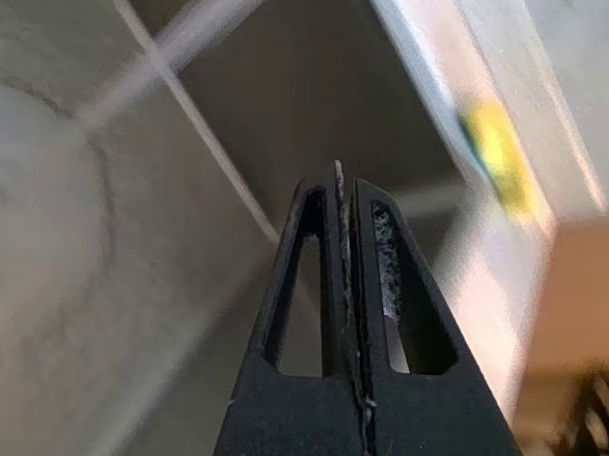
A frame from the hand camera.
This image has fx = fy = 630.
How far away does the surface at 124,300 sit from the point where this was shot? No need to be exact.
The depth of the surface at 124,300 is 48 cm.
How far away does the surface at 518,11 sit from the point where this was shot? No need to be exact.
The depth of the surface at 518,11 is 53 cm.
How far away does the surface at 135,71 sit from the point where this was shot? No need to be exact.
The depth of the surface at 135,71 is 54 cm.
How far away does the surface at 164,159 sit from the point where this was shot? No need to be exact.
The depth of the surface at 164,159 is 54 cm.
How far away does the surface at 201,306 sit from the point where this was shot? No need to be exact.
The depth of the surface at 201,306 is 53 cm.
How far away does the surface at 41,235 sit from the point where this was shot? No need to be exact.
The depth of the surface at 41,235 is 44 cm.
